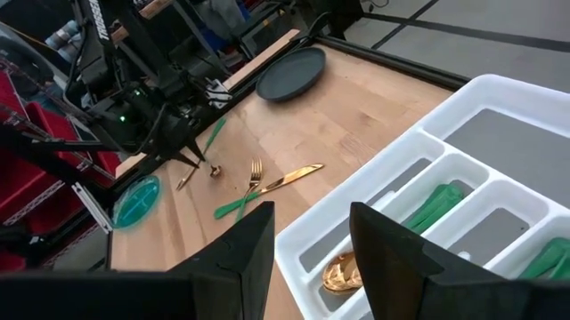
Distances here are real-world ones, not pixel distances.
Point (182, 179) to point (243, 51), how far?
Straight line: 192.6 centimetres.
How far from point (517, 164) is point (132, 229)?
Roughly 73.6 centimetres.
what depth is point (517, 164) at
It's roughly 34.3 centimetres from the lens.
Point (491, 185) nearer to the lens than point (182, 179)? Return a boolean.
True
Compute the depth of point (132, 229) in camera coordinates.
The depth is 67.2 centimetres.
